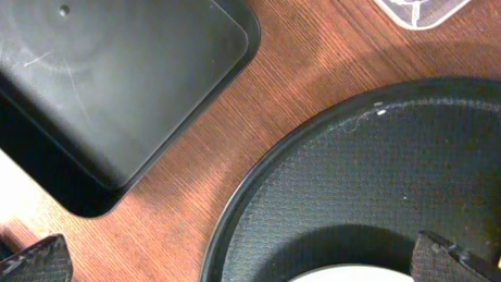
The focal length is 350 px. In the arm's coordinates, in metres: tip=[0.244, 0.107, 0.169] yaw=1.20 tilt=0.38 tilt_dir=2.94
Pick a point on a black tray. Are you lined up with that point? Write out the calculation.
Black tray: at (447, 157)
Where the gripper would land: (258, 151)
Offset right in the image ≈ 0.142 m
Offset up in the image ≈ -0.001 m
Image right, in the arm's axes = (cos(yaw), sin(yaw)) = (cos(1.20), sin(1.20)) = (0.362, 0.932)
Image up, in the arm's axes = (-sin(yaw), cos(yaw)) = (-0.932, 0.362)
Move = offset right * image right + offset up * image up = 0.142 * (0.362, 0.932) + (-0.001) * (-0.932, 0.362) = (0.052, 0.132) m
New position = tip + move = (0.244, 0.107) + (0.052, 0.132) = (0.296, 0.239) m
Length of the move = sqrt(0.052^2 + 0.132^2) = 0.142 m
Lined up (within 0.02 m)? 0.142 >= 0.02, so no
